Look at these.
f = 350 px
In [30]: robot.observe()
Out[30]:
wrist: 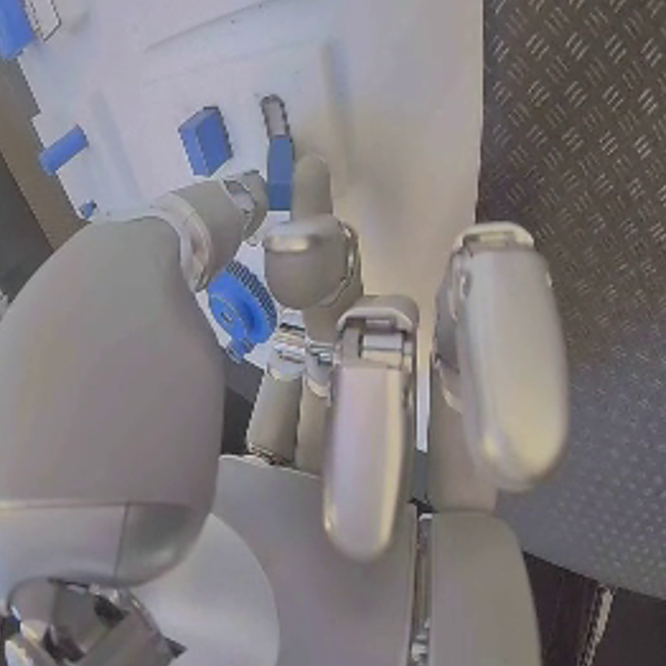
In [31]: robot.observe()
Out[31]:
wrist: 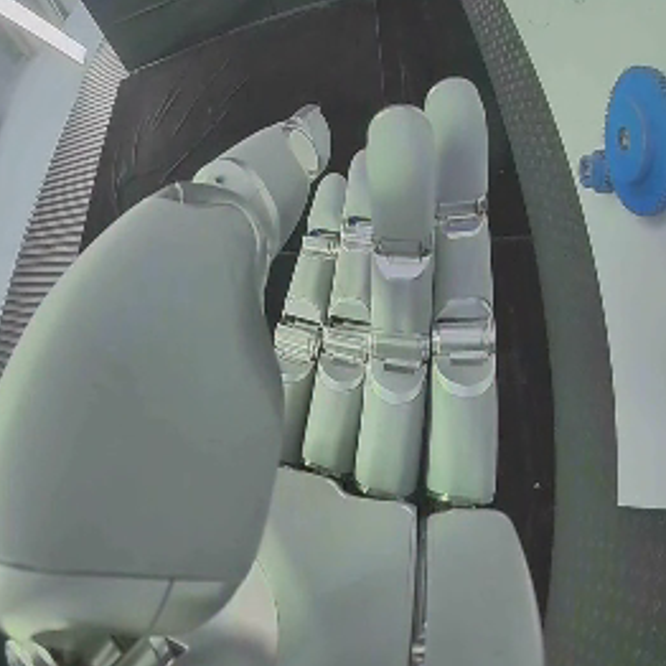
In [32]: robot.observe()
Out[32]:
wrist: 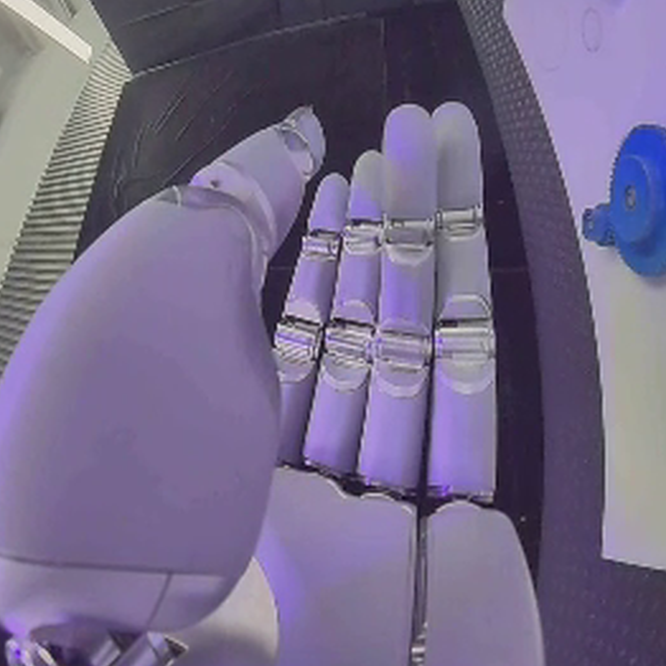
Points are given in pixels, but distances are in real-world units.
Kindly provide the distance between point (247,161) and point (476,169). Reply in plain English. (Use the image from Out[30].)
A string stretched from point (247,161) to point (476,169) would measure 0.100 m.
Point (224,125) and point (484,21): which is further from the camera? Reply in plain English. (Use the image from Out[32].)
Between point (224,125) and point (484,21), the object deeper in the scene is point (224,125).
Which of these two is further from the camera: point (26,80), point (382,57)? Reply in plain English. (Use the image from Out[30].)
When point (26,80) and point (382,57) are compared by camera distance, the farther is point (26,80).
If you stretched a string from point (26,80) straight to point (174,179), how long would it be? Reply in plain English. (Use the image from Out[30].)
From point (26,80) to point (174,179) it is 0.240 m.
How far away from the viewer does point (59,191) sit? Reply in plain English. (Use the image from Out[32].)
The range from the camera to point (59,191) is 0.936 m.
